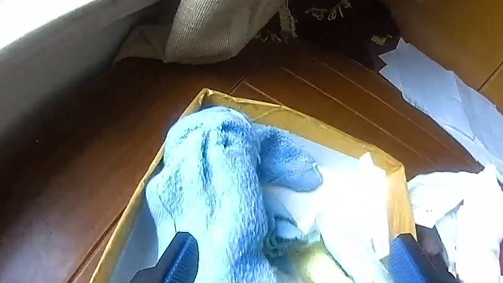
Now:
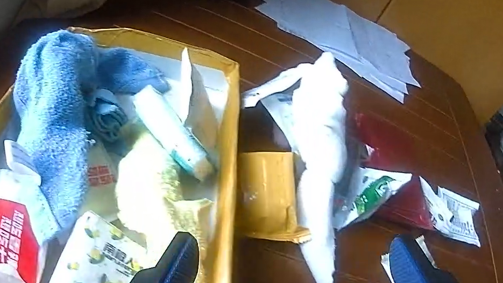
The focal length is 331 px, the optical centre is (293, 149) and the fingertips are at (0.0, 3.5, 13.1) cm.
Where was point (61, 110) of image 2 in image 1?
[246, 245]
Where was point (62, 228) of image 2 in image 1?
out of view
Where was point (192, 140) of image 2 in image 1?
[389, 277]
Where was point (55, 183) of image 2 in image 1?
out of view
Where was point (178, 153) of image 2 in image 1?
out of view
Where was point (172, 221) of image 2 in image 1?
out of view
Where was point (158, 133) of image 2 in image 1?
[347, 264]
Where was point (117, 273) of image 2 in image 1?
out of view
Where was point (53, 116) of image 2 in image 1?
[237, 254]
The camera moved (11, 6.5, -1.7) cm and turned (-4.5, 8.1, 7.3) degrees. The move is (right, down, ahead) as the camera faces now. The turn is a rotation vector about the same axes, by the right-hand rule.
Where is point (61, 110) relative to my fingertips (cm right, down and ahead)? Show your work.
In image 1: (246, 245)
Lens distortion: too large to triangulate
Depth by eye ≈ 17.5 cm
Right of the camera ≈ -15.0 cm
Down from the camera ≈ -2.5 cm
From the fingertips = (right, down, depth) - fingertips = (-15.0, -2.5, 17.5) - (0.0, 3.5, 13.1) = (-15.0, -6.0, 4.4) cm
If I closed now, would that point be between the fingertips? no
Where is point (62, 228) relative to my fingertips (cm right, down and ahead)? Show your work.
In image 1: out of view, so can't triangulate
Depth by eye ≈ 15.5 cm
Right of the camera ≈ -13.6 cm
Down from the camera ≈ 4.6 cm
From the fingertips = (right, down, depth) - fingertips = (-13.6, 4.6, 15.5) - (0.0, 3.5, 13.1) = (-13.6, 1.1, 2.4) cm
If I closed now, would that point be between the fingertips? no
